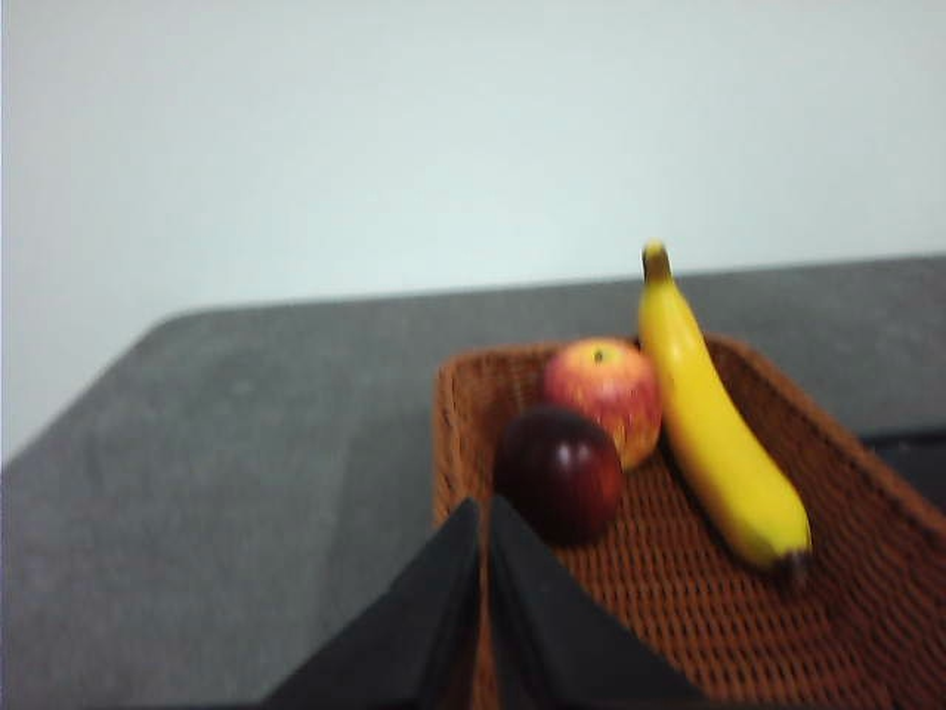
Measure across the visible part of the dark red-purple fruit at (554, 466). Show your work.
True size ≈ 6.8 cm
Endpoints: (511, 423), (611, 523)
Size in pixels = √((611 − 511)² + (523 − 423)²) = 141 px
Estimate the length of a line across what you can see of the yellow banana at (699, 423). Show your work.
True size ≈ 3.9 cm
Endpoints: (669, 440), (734, 405)
Size in pixels = √((734 − 669)² + (440 − 405)²) = 74 px
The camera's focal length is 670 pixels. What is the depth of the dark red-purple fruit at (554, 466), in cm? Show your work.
Distance = focal length × true size ÷ size in pixels = 670 × 6.8 ÷ 141 = 32.3 cm
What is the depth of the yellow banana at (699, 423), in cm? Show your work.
Distance = focal length × true size ÷ size in pixels = 670 × 3.9 ÷ 74 = 35.3 cm
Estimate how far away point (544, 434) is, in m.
0.32
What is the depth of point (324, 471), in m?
0.42
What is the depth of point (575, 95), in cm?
64.8
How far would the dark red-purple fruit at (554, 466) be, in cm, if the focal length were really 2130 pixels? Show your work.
Distance = focal length × true size ÷ size in pixels = 2130 × 6.8 ÷ 141 = 102.7 cm
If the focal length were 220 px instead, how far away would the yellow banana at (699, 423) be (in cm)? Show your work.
Distance = focal length × true size ÷ size in pixels = 220 × 3.9 ÷ 74 = 11.6 cm
